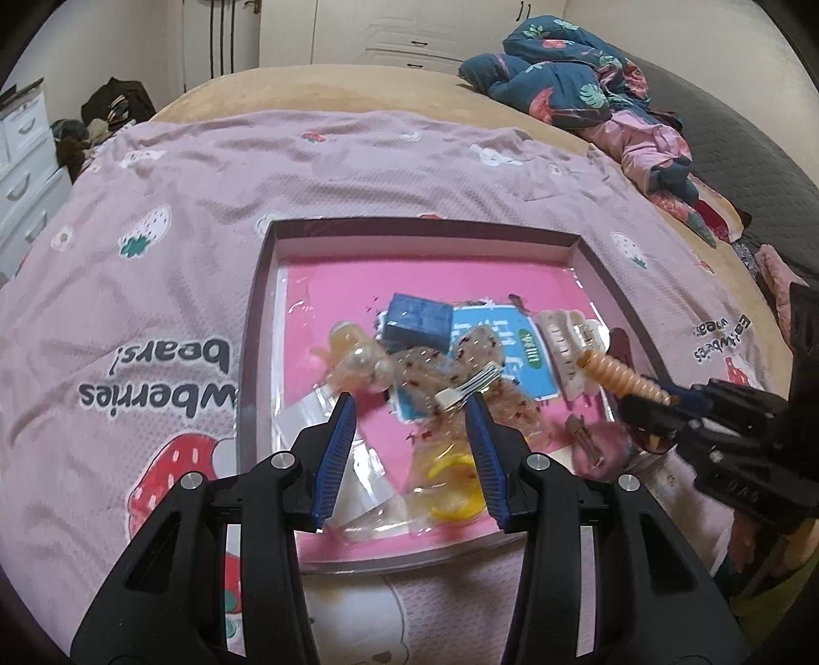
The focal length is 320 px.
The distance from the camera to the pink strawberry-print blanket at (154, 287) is 189 mm.
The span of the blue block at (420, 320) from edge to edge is 43 mm.
